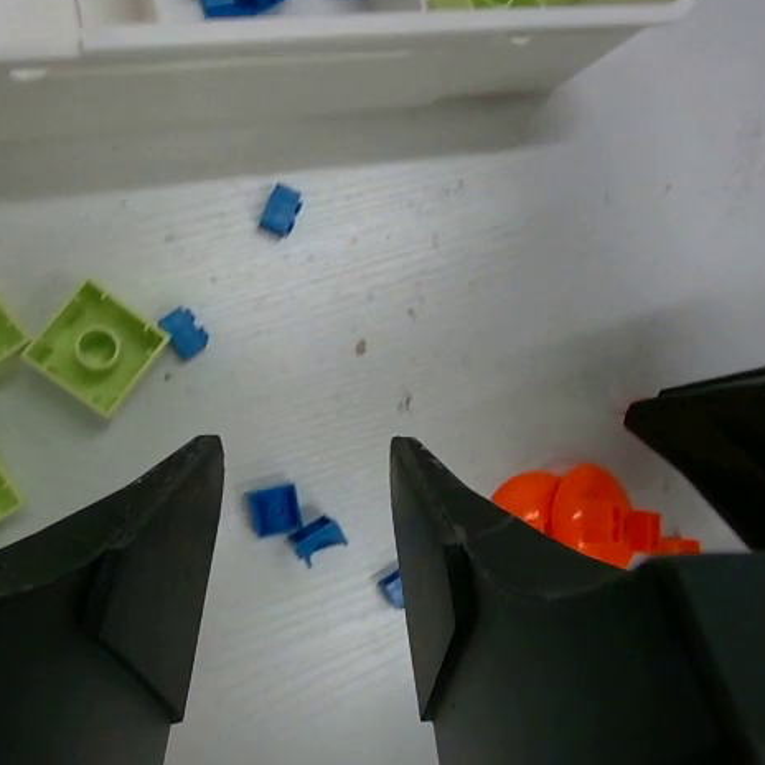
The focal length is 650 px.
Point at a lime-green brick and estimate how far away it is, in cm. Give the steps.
Pixel: (96, 350)
Opposite edges: (56, 318), (139, 378)
Span in the image = sqrt((139 - 56)**2 + (378 - 318)**2) = 102 px
True span ~ 3.0 cm
Distance from the camera = focal length * true span / span in the image = 650 * 3.0 / 102 = 19.1 cm
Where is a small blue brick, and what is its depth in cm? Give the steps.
Pixel: (188, 337)
Opposite edges: (171, 312), (199, 353)
Span in the image = sqrt((199 - 171)**2 + (353 - 312)**2) = 50 px
True span ~ 1.6 cm
Distance from the camera = focal length * true span / span in the image = 650 * 1.6 / 50 = 20.8 cm
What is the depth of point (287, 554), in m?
0.227
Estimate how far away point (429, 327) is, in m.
0.248
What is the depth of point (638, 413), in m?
0.253
